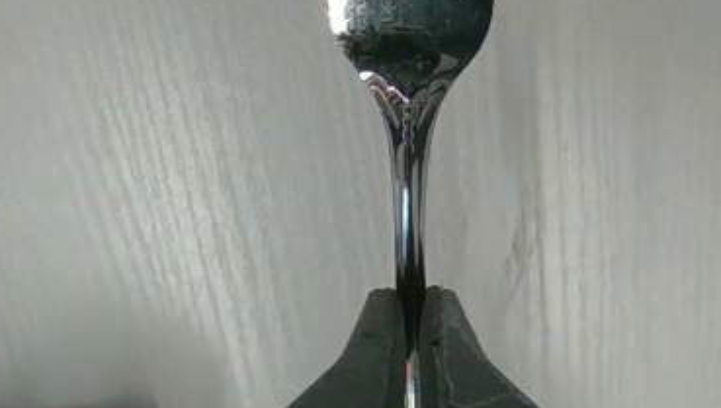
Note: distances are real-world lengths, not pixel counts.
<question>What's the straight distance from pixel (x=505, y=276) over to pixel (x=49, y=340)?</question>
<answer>~4.9 inches.</answer>
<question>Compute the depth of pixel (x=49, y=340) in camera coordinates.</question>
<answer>~9.2 inches.</answer>
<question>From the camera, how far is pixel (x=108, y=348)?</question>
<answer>~9.2 inches.</answer>
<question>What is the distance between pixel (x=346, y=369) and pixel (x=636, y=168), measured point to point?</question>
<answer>~4.8 inches.</answer>
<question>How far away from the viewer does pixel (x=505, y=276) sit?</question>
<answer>~8.5 inches.</answer>
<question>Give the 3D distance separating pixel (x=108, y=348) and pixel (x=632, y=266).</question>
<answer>~5.5 inches.</answer>
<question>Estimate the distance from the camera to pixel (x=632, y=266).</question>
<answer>~8.3 inches.</answer>
